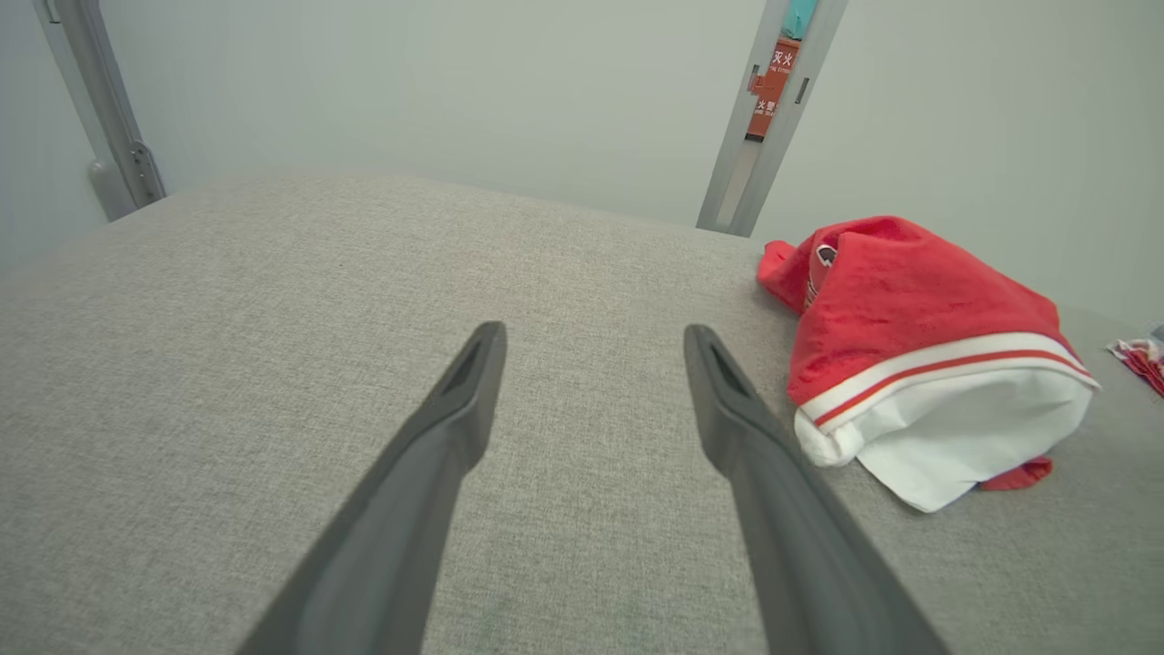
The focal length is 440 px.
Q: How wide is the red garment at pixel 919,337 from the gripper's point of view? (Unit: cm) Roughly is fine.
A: I'd say 12 cm.
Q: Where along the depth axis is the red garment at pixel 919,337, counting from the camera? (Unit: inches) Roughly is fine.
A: The camera is 8 in from the red garment at pixel 919,337.
